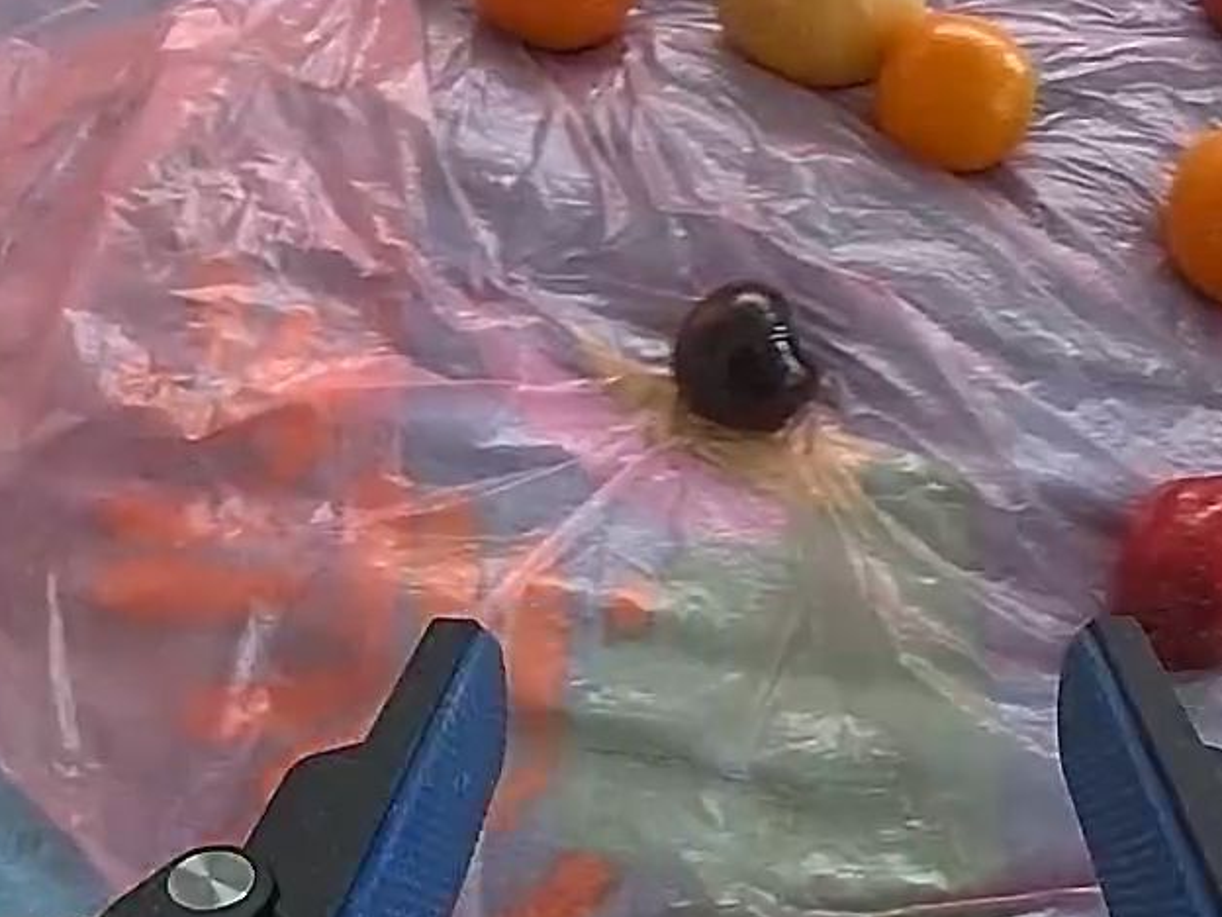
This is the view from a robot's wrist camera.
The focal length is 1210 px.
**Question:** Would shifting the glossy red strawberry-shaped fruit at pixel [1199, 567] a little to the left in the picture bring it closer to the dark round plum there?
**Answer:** yes

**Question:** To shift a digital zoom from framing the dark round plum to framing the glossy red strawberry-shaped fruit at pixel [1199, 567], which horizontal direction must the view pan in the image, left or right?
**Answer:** right

